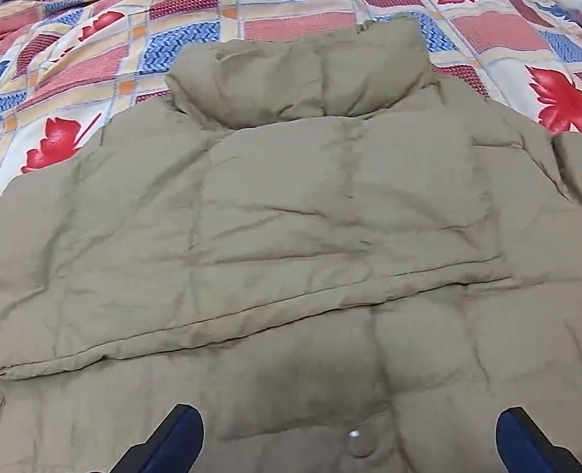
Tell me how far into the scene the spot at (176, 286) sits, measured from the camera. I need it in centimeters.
about 19.3cm

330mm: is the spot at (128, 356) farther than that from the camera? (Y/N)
N

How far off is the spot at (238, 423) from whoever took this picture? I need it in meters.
about 0.155m

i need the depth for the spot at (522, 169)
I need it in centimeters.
about 23.7cm

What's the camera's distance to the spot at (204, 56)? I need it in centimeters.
about 28.0cm

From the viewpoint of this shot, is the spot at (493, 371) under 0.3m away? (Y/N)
Y

